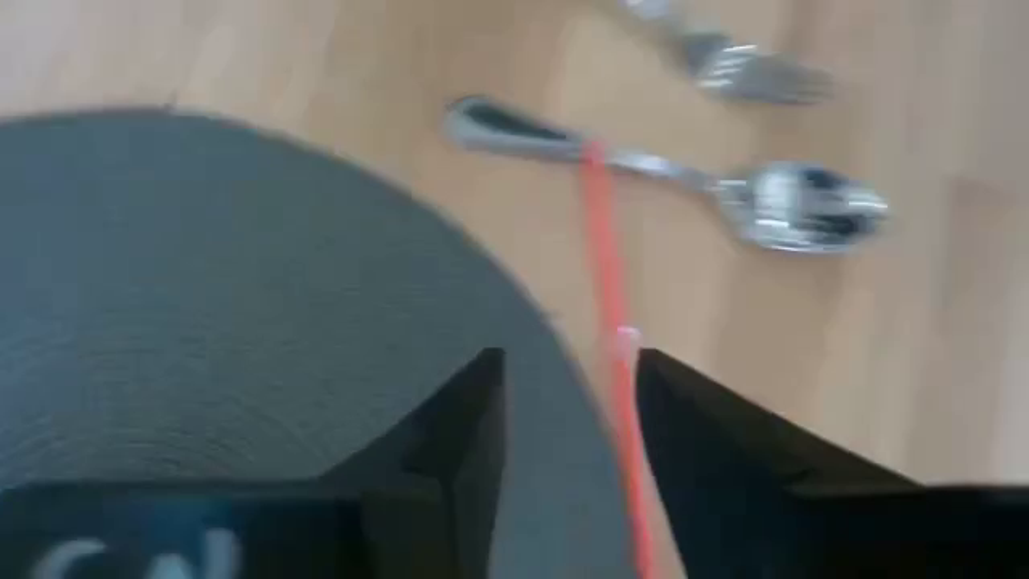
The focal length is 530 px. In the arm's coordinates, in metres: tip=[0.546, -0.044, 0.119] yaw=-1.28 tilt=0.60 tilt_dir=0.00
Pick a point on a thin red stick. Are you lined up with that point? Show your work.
Thin red stick: at (611, 306)
Where the gripper would land, going straight down: (493, 385)
Offset right in the picture ~ 0.048 m
Offset up in the picture ~ 0.033 m
Picture right, in the arm's axes = (cos(yaw), sin(yaw)) = (cos(-1.28), sin(-1.28)) = (0.287, -0.958)
Picture up, in the arm's axes = (-sin(yaw), cos(yaw)) = (0.958, 0.287)
Move = offset right * picture right + offset up * picture up = 0.048 * (0.287, -0.958) + 0.033 * (0.958, 0.287) = (0.045, -0.037) m
Target = tip + move = (0.546, -0.044) + (0.045, -0.037) = (0.591, -0.081) m
Length of the move = sqrt(0.045**2 + (-0.037)**2) = 0.058 m
Lined up (within 0.02 m)? 0.058 >= 0.02, so no
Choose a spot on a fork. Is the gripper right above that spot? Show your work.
Fork: at (732, 65)
Where the gripper would land, going straight down: (493, 385)
Offset right in the picture ~ 0.115 m
Offset up in the picture ~ 0.153 m
Picture right, in the arm's axes = (cos(yaw), sin(yaw)) = (cos(-1.28), sin(-1.28)) = (0.287, -0.958)
Picture up, in the arm's axes = (-sin(yaw), cos(yaw)) = (0.958, 0.287)
Move = offset right * picture right + offset up * picture up = 0.115 * (0.287, -0.958) + 0.153 * (0.958, 0.287) = (0.180, -0.066) m
Target = tip + move = (0.546, -0.044) + (0.180, -0.066) = (0.726, -0.110) m
Length of the move = sqrt(0.180**2 + (-0.066)**2) = 0.192 m
Lined up (within 0.02 m)? 0.192 >= 0.02, so no
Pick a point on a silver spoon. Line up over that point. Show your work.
Silver spoon: at (793, 208)
Where the gripper would land, going straight down: (493, 385)
Offset right in the picture ~ 0.138 m
Offset up in the picture ~ 0.081 m
Picture right, in the arm's axes = (cos(yaw), sin(yaw)) = (cos(-1.28), sin(-1.28)) = (0.287, -0.958)
Picture up, in the arm's axes = (-sin(yaw), cos(yaw)) = (0.958, 0.287)
Move = offset right * picture right + offset up * picture up = 0.138 * (0.287, -0.958) + 0.081 * (0.958, 0.287) = (0.117, -0.109) m
Target = tip + move = (0.546, -0.044) + (0.117, -0.109) = (0.663, -0.153) m
Length of the move = sqrt(0.117**2 + (-0.109)**2) = 0.160 m
Already lined up (within 0.02 m)? 0.160 >= 0.02, so no
